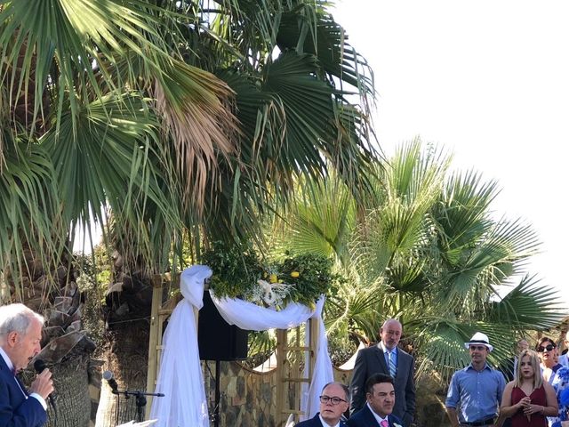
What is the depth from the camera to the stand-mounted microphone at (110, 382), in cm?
589.5
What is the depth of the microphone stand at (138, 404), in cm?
649.6
